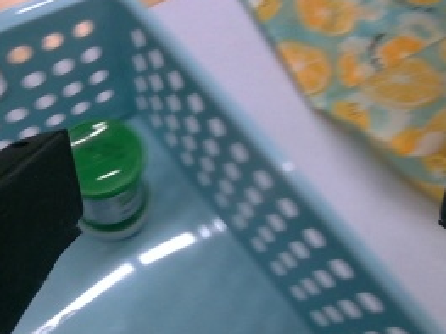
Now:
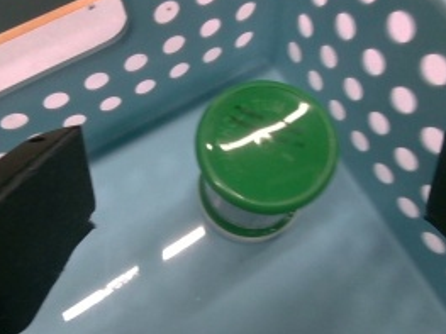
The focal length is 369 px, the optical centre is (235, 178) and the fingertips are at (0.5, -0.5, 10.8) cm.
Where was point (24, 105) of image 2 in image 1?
out of view
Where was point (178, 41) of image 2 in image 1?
[49, 99]
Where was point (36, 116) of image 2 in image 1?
out of view
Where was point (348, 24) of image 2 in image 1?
[156, 81]
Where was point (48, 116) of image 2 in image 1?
out of view
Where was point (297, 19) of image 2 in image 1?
[133, 80]
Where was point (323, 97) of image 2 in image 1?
[161, 132]
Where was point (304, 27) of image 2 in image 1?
[137, 86]
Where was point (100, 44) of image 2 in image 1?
out of view
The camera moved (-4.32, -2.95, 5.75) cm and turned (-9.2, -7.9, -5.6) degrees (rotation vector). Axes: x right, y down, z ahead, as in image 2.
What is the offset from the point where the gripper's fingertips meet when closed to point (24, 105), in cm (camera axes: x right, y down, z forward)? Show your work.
Match in image 1: out of view, so can't triangulate
Depth ≈ 11.8 cm
Right of the camera = (x - centre x) × depth / focal length = (24 - 235) × 11.8 / 369 = -6.7 cm
Down from the camera = (y - centre y) × depth / focal length = (105 - 178) × 11.8 / 369 = -2.3 cm
Offset = (right, down, depth) - fingertips = (-6.7, -2.3, 11.8) - (0.5, -0.5, 10.8) = (-7.2, -1.8, 1.0) cm
If I closed now, would that point be between the fingertips? no
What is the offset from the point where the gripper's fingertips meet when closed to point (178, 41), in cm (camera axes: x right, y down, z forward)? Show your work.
Match in image 1: (49, 99)
Lens distortion: small
Corrected for the turn = (49, 99) rotated by (9.2, 7.9, 5.6) degrees = (113, 25)
Shift in x = 113 - 178 = -65 px
Pixels from centre = 113 - 235 = -122 px
Depth = (focal length × move right - pixels from centre × move ahead) / shift = (369 × (-4.32) - (-122) × 5.75) / (-65) = (-1594.08 - (-701.5)) / (-65) = -892.58 / (-65) = 13.7 cm
Right of the camera = (x - centre x) × depth / focal length = (178 - 235) × 13.7 / 369 = -2.1 cm
Down from the camera = (y - centre y) × depth / focal length = (41 - 178) × 13.7 / 369 = -5.1 cm
Offset = (right, down, depth) - fingertips = (-2.1, -5.1, 13.7) - (0.5, -0.5, 10.8) = (-2.6, -4.6, 2.9) cm
If I closed now, would that point be between the fingertips? no
